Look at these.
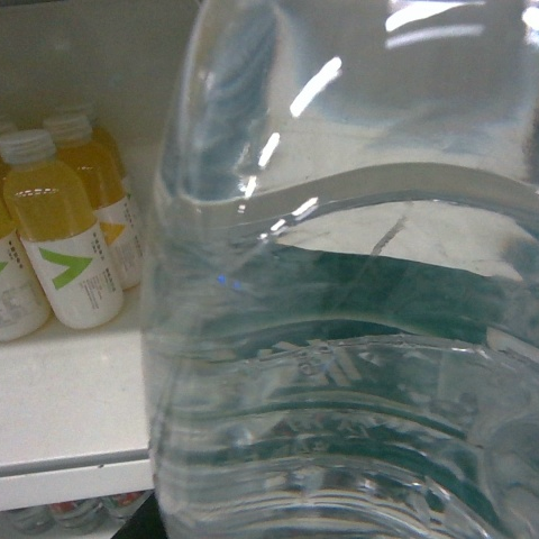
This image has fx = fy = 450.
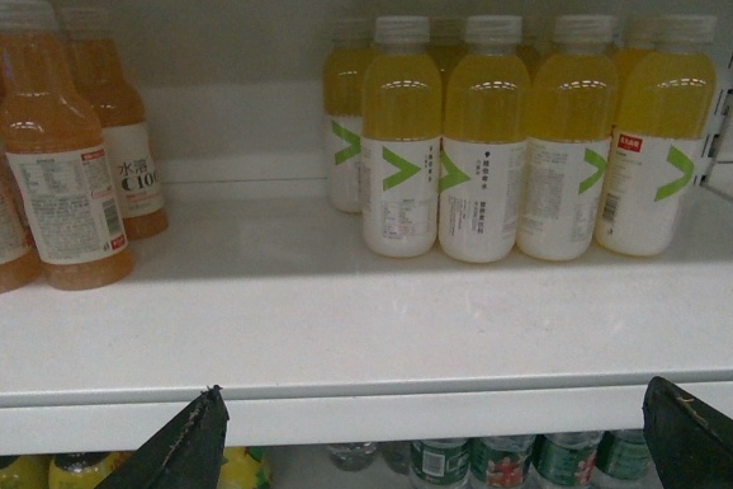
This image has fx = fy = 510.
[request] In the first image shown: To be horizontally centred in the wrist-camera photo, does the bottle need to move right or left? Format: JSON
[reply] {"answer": "right"}
